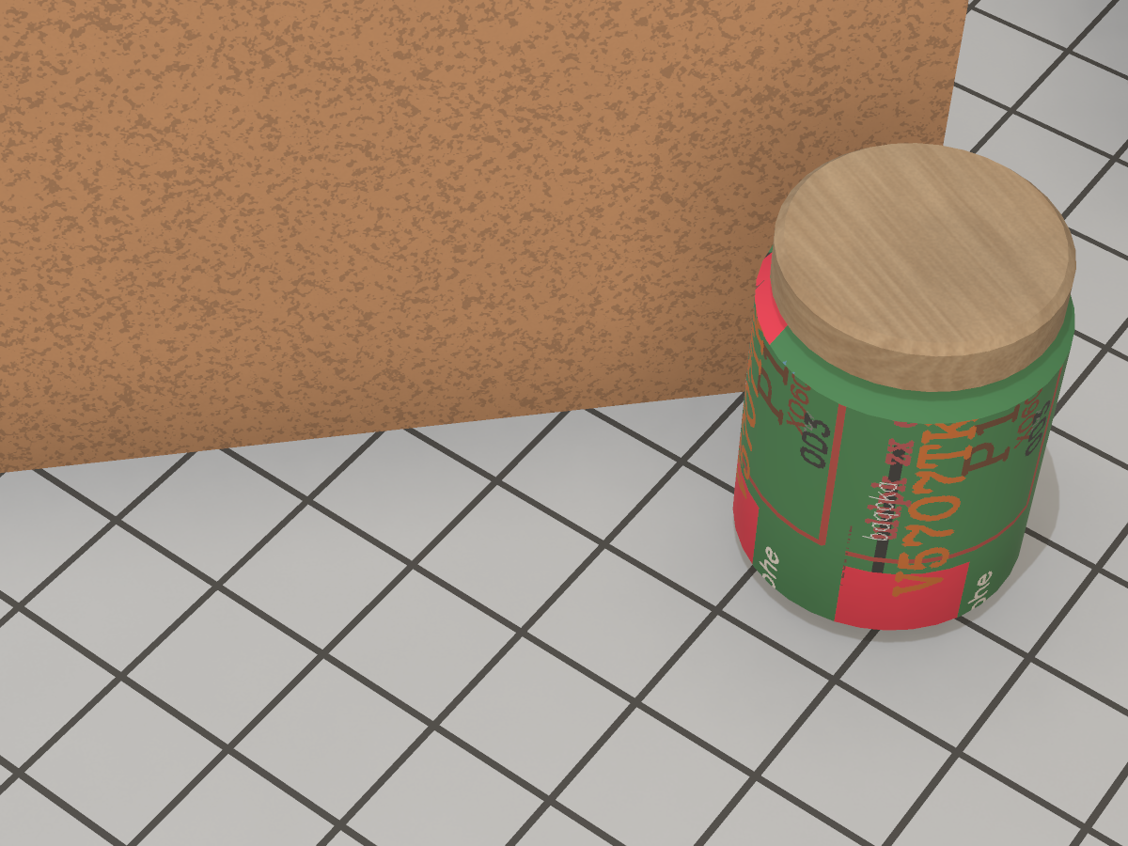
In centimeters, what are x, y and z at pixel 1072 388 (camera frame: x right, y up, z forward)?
(13.1, 0.9, 62.9)

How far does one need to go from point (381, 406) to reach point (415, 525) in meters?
0.033

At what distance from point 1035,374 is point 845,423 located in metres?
0.042

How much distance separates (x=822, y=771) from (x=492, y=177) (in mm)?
155

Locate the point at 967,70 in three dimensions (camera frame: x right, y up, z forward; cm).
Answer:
(11.8, 10.3, 71.1)

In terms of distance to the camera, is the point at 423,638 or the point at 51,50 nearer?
the point at 51,50

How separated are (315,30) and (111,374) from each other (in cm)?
11.4

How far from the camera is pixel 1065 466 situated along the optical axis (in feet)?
2.006

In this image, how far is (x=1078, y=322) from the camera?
25.37 inches

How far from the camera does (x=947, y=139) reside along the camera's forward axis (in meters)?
0.691

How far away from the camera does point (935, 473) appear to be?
1.729ft

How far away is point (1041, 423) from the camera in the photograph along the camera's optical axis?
535 mm

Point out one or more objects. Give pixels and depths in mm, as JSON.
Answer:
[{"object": "jar", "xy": [901, 383], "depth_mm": 510}]

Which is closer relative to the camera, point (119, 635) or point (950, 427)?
point (950, 427)

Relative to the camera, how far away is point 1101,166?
2.246ft

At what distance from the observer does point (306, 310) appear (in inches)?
22.81

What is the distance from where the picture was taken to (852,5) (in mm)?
534

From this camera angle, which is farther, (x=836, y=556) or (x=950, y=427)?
(x=836, y=556)
